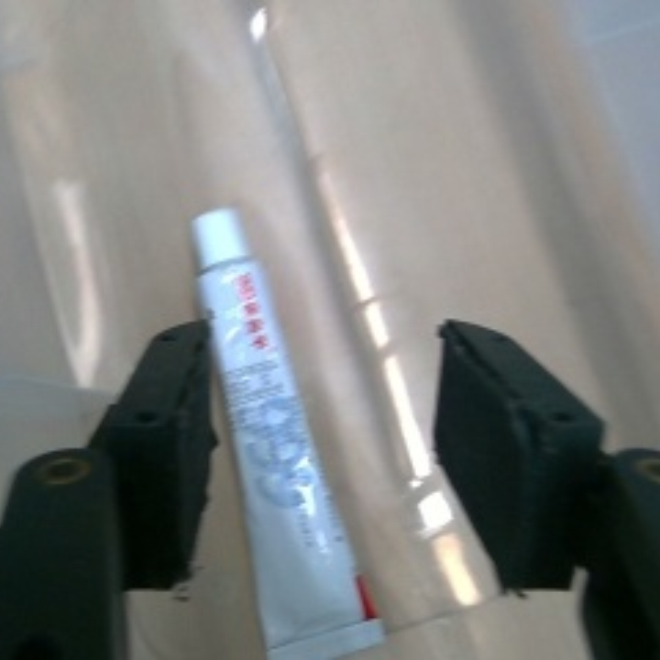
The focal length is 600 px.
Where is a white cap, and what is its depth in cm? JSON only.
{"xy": [221, 232], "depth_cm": 17.7}
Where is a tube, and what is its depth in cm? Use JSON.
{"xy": [281, 455], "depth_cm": 15.5}
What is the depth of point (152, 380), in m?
0.085
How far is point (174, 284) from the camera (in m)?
0.194
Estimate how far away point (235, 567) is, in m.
0.182
